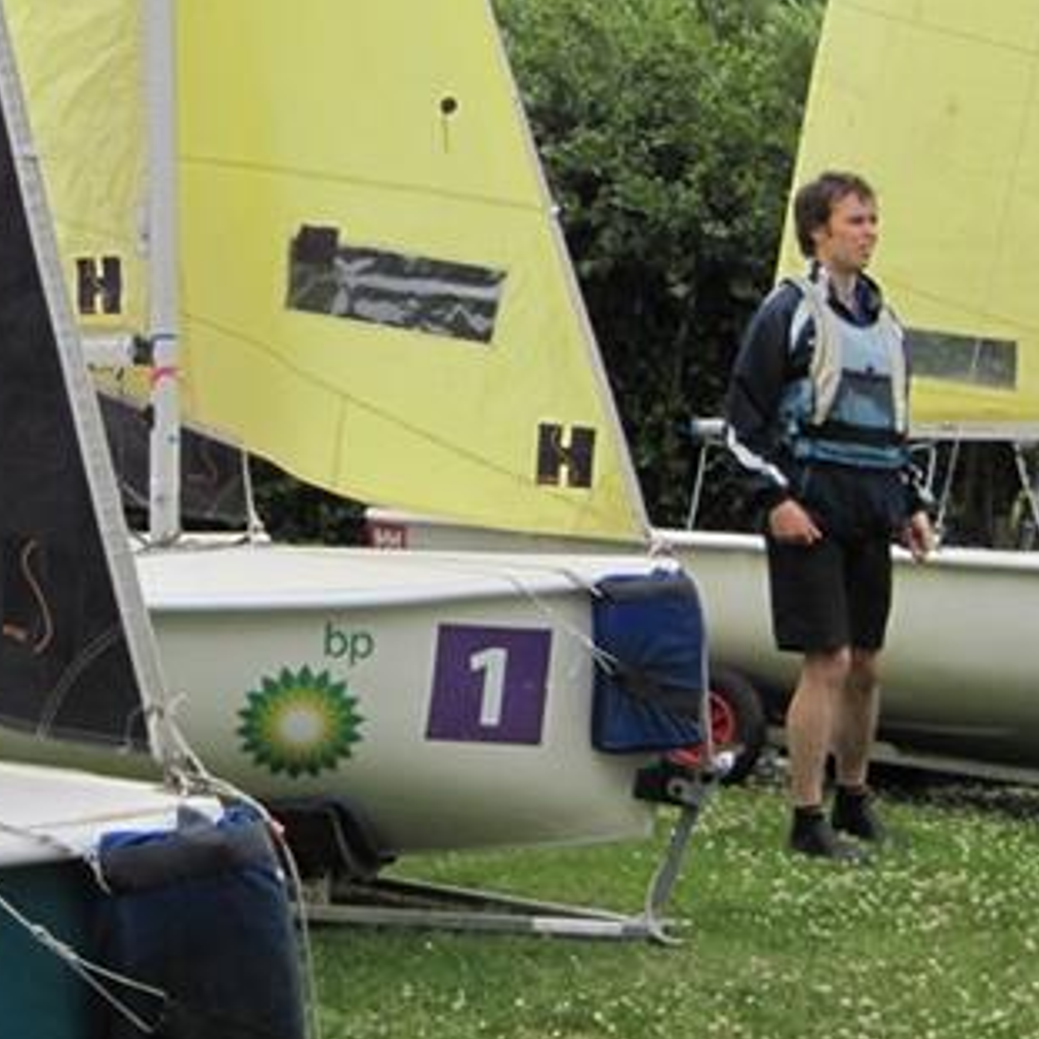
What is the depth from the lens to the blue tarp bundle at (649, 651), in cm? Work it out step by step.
Edge pixels: (651, 570), (651, 757)
Physical size across the line of sight ≈ 37.6 cm
Size in pixels = 757 − 570 = 187 px
Focal length ≈ 2820 px
Depth = focal length × physical size ÷ size in pixels = 2820 × 37.6 ÷ 187 = 567.0 cm
